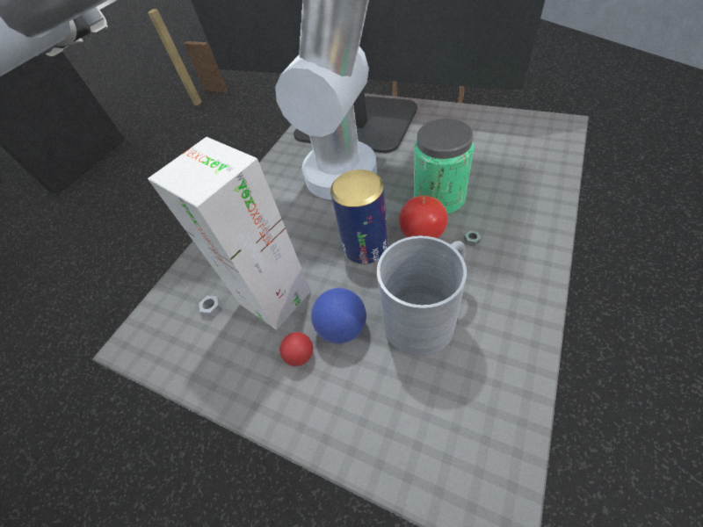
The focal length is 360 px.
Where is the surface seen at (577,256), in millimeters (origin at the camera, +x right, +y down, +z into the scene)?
(864, -29, 1380)

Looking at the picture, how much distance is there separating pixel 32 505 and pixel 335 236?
1.34 m

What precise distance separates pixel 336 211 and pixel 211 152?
0.540ft

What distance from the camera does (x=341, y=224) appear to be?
465 millimetres

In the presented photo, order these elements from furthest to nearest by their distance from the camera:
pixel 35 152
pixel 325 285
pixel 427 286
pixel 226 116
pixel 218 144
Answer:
pixel 226 116, pixel 35 152, pixel 325 285, pixel 427 286, pixel 218 144

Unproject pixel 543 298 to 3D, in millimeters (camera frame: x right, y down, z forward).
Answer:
(240, 43, 452)

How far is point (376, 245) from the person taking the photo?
1.603ft

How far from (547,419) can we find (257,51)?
75.0 cm

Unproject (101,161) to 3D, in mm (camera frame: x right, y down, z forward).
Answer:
(-1529, -626, 2212)

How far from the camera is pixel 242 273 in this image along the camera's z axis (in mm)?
373

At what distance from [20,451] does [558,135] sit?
1.79 meters

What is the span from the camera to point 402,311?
354 mm

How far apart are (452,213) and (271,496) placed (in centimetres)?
96.3

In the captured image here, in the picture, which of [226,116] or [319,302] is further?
[226,116]

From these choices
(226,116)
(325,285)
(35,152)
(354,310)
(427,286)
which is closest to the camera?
(354,310)

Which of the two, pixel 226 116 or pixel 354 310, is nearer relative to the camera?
pixel 354 310

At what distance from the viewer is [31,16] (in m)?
0.34

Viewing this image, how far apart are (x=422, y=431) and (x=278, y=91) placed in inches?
17.87

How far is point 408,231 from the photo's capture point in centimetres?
49.9

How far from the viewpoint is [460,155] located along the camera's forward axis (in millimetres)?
475

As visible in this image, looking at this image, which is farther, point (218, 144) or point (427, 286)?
point (427, 286)

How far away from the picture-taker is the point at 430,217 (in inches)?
18.94

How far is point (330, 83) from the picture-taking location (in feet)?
1.48
